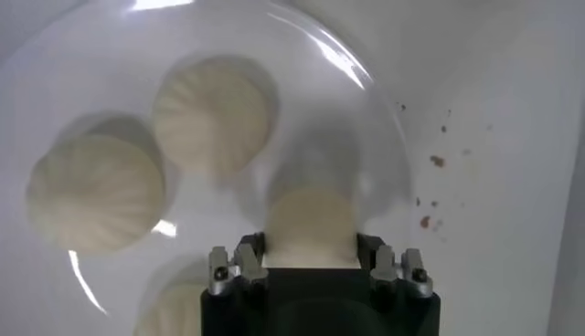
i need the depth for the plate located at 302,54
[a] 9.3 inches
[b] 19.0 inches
a
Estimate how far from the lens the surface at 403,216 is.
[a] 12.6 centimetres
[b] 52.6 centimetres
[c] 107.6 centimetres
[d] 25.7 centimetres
d
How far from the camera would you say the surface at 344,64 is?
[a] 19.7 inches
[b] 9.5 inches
b
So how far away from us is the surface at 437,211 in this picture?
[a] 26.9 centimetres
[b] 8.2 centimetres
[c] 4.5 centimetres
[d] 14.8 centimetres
a
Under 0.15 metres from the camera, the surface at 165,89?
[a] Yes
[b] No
b
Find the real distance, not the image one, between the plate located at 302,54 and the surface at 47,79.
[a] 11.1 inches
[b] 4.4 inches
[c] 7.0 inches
c
